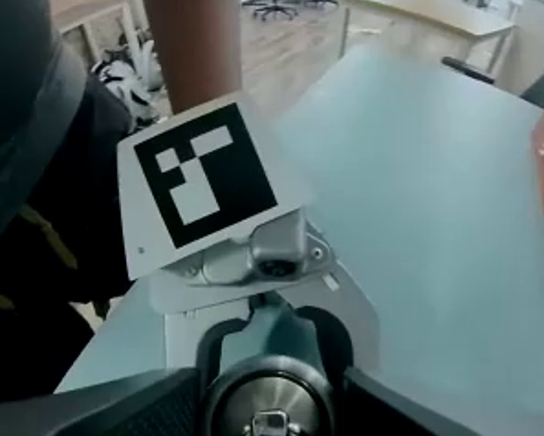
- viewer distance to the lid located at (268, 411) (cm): 7.7
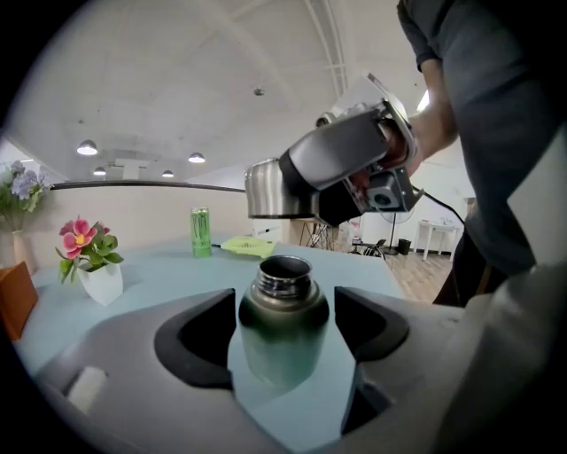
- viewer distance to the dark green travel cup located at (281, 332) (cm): 6.7
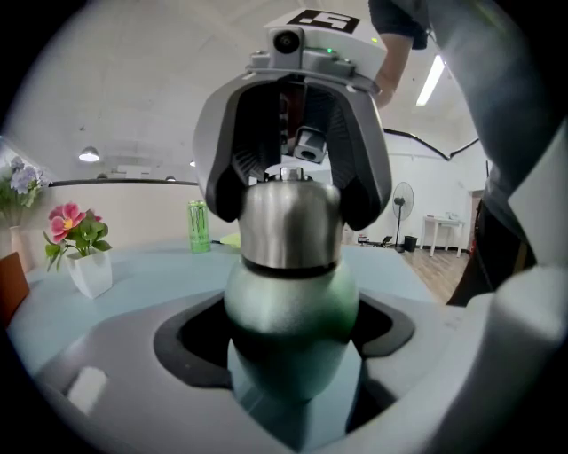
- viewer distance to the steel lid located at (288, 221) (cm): 6.0
